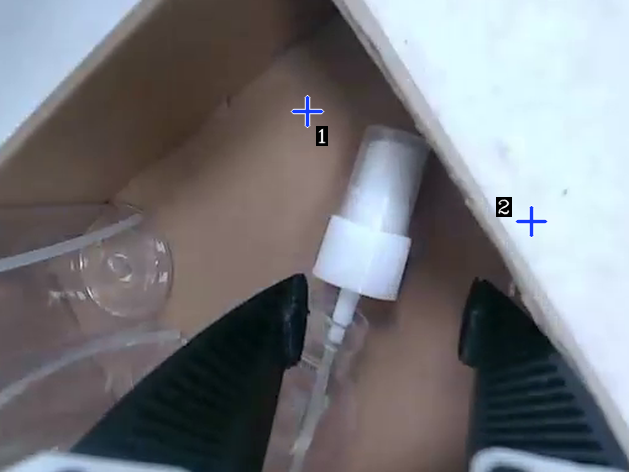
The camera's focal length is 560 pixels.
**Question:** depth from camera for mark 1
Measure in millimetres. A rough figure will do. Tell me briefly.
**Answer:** Approximately 175 mm.

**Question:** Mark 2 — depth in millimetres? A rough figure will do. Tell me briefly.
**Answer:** Depth: 147 mm.

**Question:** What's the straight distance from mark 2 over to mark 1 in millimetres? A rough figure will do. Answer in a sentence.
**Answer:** It's about 76 mm.

